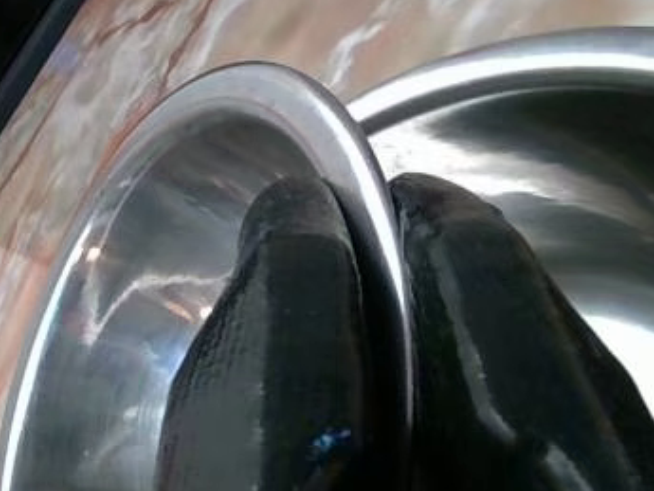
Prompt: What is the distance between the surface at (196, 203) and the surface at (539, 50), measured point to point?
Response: It comes to 7.1 centimetres.

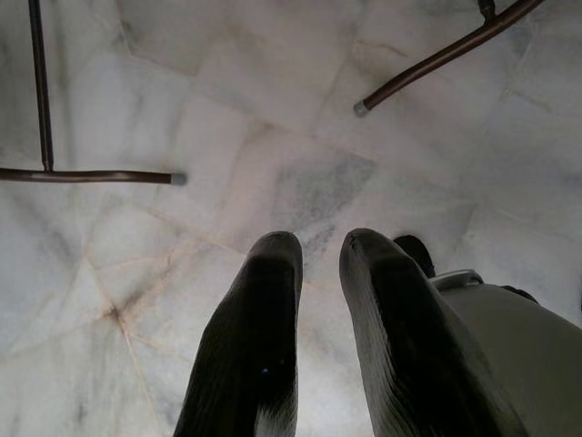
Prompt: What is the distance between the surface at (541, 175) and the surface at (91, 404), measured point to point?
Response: It comes to 96.6 centimetres.

